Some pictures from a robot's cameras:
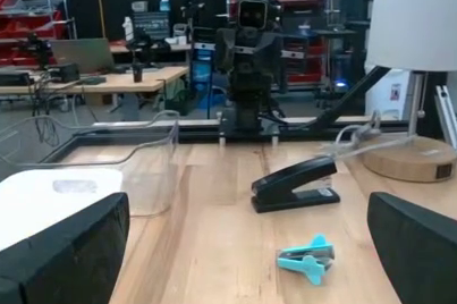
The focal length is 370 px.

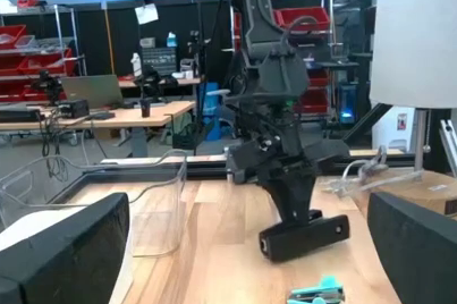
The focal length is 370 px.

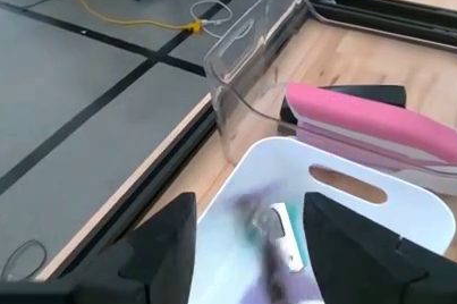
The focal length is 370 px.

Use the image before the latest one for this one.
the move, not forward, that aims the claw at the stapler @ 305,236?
Depth aside, aligning with the stapler @ 305,236 needs a move of 4.0 inches right and 8.5 inches down.
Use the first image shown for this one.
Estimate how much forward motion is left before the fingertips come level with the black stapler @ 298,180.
In the gripper's forward direction, the gap from the tips to the black stapler @ 298,180 measures 13.8 inches.
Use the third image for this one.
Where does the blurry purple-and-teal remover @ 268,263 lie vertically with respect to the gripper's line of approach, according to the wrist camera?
The up/down move of the end effector in its own frame that lines it up with the blurry purple-and-teal remover @ 268,263 is 5.0 inches down.
